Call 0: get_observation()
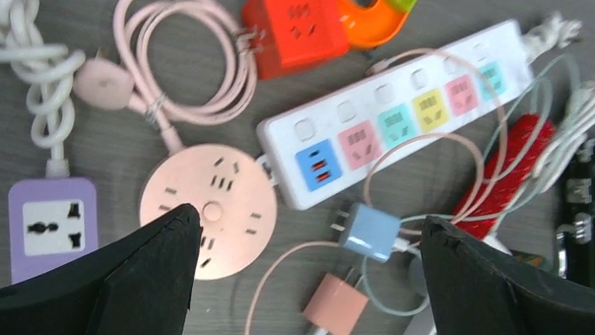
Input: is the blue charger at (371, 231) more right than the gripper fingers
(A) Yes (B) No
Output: A
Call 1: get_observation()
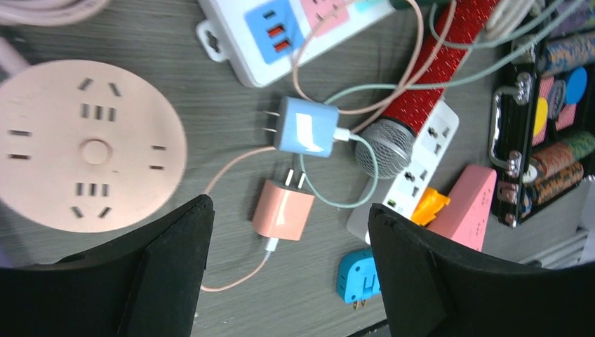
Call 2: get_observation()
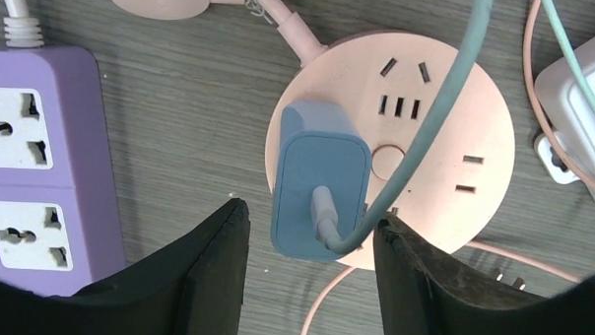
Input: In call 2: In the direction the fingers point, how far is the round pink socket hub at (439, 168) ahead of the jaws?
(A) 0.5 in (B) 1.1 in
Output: B
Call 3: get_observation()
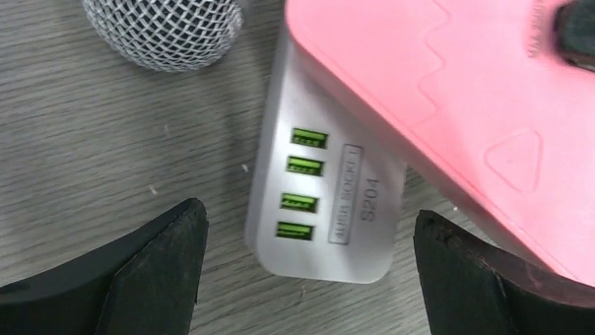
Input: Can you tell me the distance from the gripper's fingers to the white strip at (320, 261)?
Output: 0.7 in.
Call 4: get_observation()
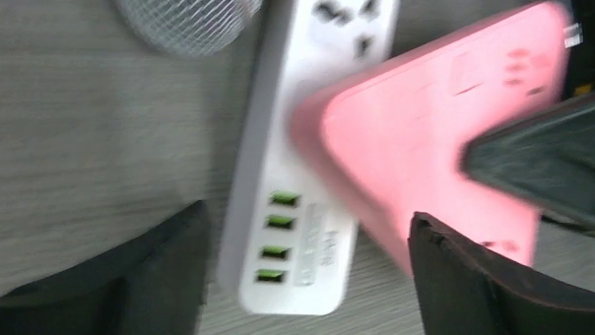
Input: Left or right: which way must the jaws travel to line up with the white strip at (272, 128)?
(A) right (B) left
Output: B
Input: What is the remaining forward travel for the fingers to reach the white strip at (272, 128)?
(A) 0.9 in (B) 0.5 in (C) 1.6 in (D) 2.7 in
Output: C
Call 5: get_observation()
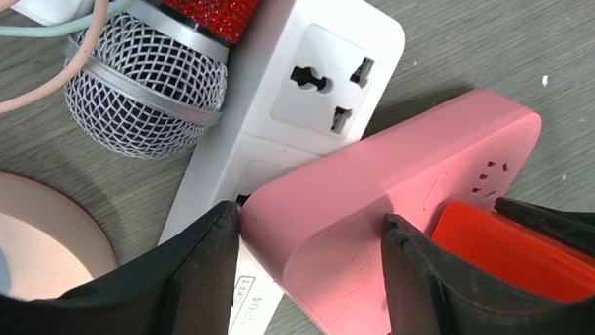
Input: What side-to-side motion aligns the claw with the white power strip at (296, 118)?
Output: Left: 0.2 in.
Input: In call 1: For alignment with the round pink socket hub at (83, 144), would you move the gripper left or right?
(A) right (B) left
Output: B
